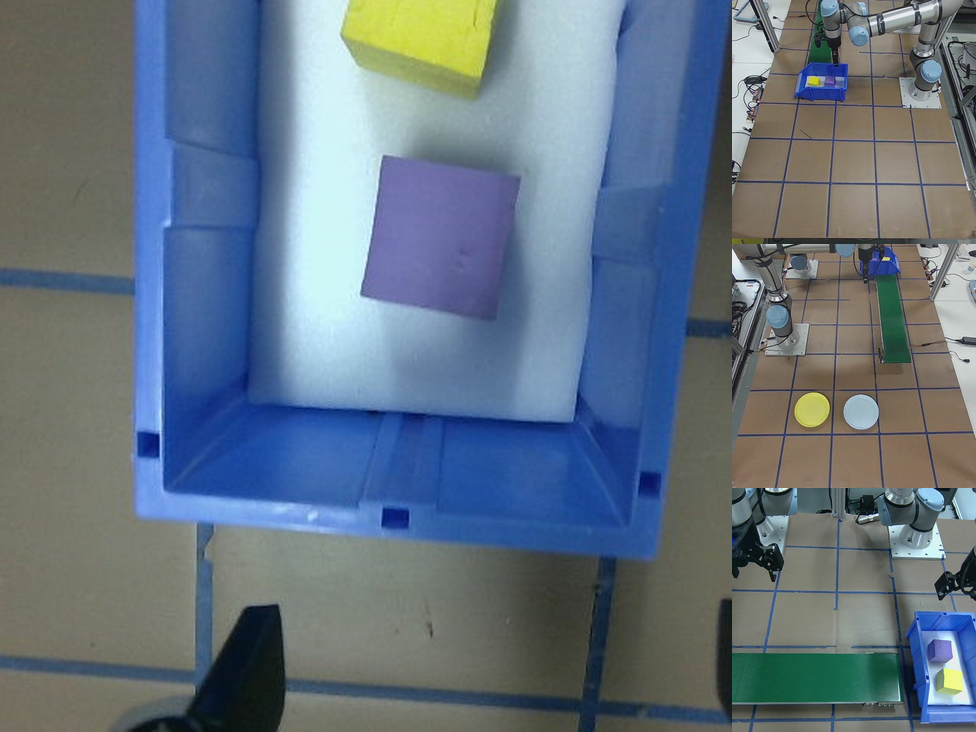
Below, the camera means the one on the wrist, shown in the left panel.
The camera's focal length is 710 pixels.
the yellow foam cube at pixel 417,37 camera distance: 27.8 cm
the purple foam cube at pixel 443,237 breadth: 5.5 cm
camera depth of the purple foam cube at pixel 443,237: 29.2 cm
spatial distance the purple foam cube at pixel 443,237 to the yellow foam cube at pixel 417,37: 7.8 cm
